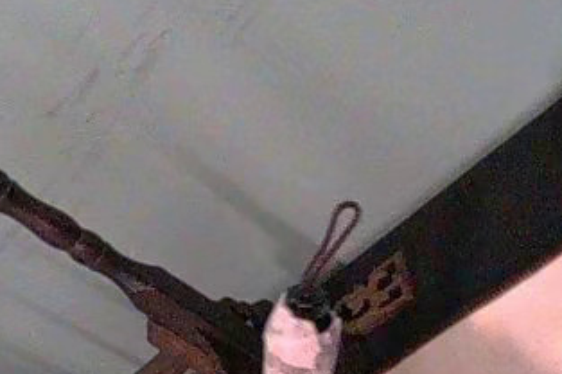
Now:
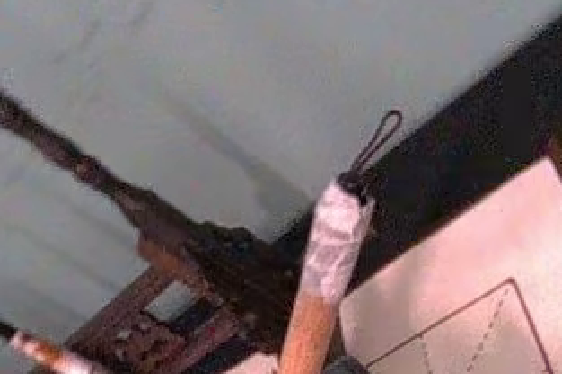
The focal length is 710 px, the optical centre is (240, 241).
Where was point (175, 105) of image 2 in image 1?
[184, 158]
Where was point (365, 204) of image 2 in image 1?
moved
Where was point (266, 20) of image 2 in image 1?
[286, 64]
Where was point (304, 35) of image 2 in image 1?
[328, 79]
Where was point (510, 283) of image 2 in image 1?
out of view
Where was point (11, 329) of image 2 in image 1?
out of view
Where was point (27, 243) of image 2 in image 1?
[24, 309]
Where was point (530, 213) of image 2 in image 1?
out of view
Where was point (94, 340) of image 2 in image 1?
out of view
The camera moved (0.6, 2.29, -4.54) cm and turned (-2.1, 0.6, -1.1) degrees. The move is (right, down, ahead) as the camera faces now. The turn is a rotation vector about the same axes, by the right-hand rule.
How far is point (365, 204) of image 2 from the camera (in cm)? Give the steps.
Match in image 1: it moved, so can't triangulate
Depth by eye ≈ 18.8 cm
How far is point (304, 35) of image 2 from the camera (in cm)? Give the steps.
Match in image 1: (328, 79)
Lens distortion: small
Corrected for the turn = (328, 79) rotated by (2.1, -0.6, 1.1) degrees = (325, 53)
Shift in x = 325 - 304 = 21 px
Pixels from centre = 325 - 240 = 85 px
Depth = (focal length × move right - pixels from centre × move ahead) / shift = (710 × 0.6 - 85 × (-4.54)) / 21 = (426 - (-385.9)) / 21 = 811.9 / 21 = 38.7 cm
